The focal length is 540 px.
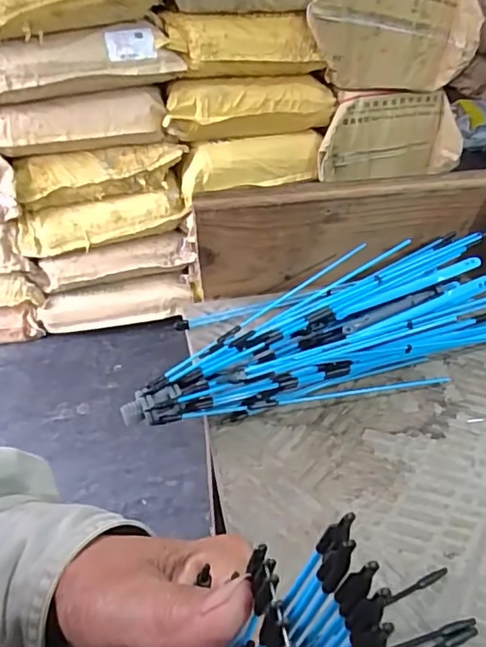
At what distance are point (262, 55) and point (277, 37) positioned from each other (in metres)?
0.05

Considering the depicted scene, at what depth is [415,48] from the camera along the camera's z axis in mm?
1261

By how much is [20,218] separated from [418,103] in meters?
1.05

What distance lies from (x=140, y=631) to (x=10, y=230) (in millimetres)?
1335

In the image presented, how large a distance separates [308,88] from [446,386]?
110.7 cm

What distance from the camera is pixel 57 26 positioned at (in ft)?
3.64

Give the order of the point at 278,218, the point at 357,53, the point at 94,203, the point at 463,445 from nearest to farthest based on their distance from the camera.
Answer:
the point at 463,445 < the point at 278,218 < the point at 357,53 < the point at 94,203

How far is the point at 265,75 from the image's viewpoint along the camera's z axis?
4.307 ft

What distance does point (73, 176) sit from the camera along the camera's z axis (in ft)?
4.35

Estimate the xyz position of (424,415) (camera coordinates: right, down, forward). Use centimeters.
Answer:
(13.0, 6.5, 38.6)

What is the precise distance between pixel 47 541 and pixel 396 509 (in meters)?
0.20

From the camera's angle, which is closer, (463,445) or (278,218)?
(463,445)

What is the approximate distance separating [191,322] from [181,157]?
3.179 feet

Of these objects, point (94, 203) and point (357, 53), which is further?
point (94, 203)

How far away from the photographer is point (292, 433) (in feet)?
1.23

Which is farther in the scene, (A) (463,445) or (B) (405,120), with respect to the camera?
(B) (405,120)

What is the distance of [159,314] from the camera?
153.7cm

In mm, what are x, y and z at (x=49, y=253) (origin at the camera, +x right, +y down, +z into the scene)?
(-480, -180, 1402)

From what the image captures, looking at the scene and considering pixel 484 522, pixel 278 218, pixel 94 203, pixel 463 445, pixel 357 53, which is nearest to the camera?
pixel 484 522

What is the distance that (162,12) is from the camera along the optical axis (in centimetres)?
115.6

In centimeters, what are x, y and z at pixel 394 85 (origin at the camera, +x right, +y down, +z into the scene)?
(38.8, -61.1, 131.7)

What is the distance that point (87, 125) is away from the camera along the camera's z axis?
48.99 inches

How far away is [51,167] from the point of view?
1.31 meters
